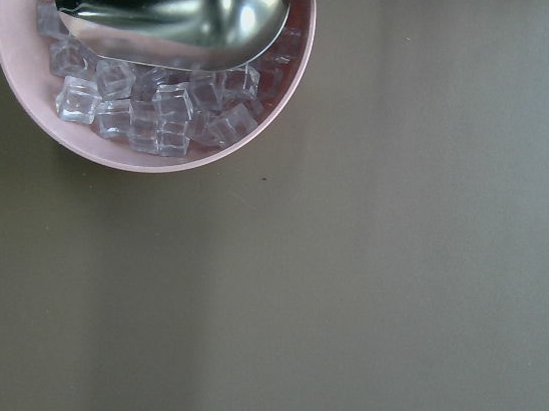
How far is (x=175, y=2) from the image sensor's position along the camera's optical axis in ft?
0.91

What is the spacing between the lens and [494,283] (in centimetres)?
38.4

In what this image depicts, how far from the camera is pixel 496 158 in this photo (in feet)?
1.26

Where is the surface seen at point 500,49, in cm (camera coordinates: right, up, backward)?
(18.8, 13.0, -38.4)

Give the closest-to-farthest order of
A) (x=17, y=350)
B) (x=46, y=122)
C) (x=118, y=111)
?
(x=46, y=122) < (x=118, y=111) < (x=17, y=350)

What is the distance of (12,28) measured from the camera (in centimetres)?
29.9

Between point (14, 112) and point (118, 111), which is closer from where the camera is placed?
point (118, 111)

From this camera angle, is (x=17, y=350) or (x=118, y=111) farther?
(x=17, y=350)

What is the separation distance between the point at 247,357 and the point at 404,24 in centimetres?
30.5

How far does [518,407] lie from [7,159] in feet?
1.54

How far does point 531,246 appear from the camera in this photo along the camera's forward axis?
0.38 metres

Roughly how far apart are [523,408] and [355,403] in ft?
0.46

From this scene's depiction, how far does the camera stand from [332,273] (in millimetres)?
384

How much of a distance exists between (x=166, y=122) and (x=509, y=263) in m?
0.30

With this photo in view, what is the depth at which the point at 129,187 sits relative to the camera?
384mm

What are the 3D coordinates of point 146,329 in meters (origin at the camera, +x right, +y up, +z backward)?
(-0.106, -0.103, -0.383)

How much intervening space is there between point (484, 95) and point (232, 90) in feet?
0.70

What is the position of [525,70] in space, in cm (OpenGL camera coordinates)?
(20.9, 11.3, -38.4)

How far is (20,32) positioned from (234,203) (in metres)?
0.19

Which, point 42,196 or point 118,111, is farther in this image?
point 42,196

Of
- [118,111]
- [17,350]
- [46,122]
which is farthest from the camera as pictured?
[17,350]

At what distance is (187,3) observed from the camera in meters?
0.28

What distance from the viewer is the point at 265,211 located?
38.4cm
